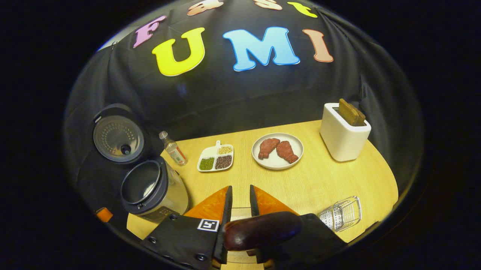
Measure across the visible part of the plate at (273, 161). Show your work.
Real size ≈ 20.4 cm
Edges: (251, 151), (303, 151)
Apparent size = 303 − 251 = 52 px
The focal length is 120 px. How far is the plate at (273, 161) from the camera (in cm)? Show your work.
Depth = focal length × real size ÷ apparent size = 120 × 20.4 ÷ 52 = 47.1 cm
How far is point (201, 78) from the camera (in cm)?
52.0
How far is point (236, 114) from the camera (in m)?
0.653
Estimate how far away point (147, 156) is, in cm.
33.7
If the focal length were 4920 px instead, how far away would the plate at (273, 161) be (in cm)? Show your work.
Depth = focal length × real size ÷ apparent size = 4920 × 20.4 ÷ 52 = 1930.2 cm
